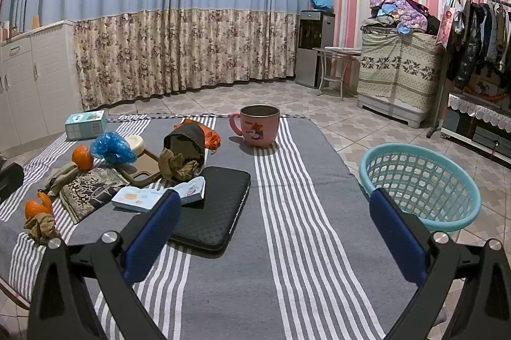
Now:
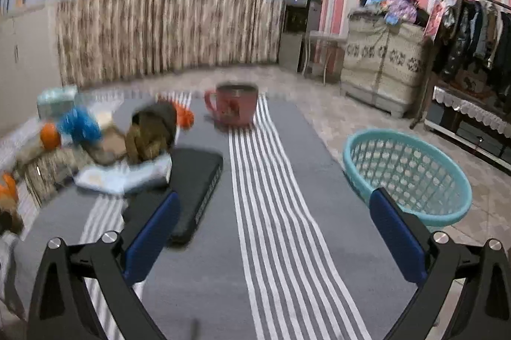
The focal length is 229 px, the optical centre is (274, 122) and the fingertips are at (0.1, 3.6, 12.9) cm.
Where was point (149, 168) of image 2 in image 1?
[183, 187]
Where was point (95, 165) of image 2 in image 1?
[130, 184]
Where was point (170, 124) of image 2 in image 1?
[199, 146]
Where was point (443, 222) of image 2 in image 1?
[454, 227]
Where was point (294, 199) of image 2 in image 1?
[316, 211]
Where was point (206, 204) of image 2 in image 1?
[237, 217]
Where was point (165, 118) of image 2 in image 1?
[195, 140]
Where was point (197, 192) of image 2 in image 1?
[228, 207]
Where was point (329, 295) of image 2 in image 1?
[347, 293]
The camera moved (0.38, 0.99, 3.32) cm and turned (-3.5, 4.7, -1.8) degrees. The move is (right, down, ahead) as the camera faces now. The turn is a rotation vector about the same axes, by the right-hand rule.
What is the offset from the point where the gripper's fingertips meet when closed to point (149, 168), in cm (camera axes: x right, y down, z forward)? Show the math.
Same point in image 1: (183, 187)
Lens distortion: too large to triangulate
Depth by eye ≈ 23.6 cm
Right of the camera ≈ -14.7 cm
Down from the camera ≈ 5.4 cm
Offset = (right, down, depth) - fingertips = (-14.7, 5.4, 23.6) - (0.1, 3.6, 12.9) = (-14.8, 1.8, 10.7) cm
Would closing now pinch that exact spot? no
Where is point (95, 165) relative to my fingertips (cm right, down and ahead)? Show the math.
Same point in image 1: (130, 184)
Lens distortion: too large to triangulate
Depth by eye ≈ 23.6 cm
Right of the camera ≈ -24.3 cm
Down from the camera ≈ 5.8 cm
Offset = (right, down, depth) - fingertips = (-24.3, 5.8, 23.6) - (0.1, 3.6, 12.9) = (-24.4, 2.2, 10.7) cm
Would closing now pinch that exact spot? no
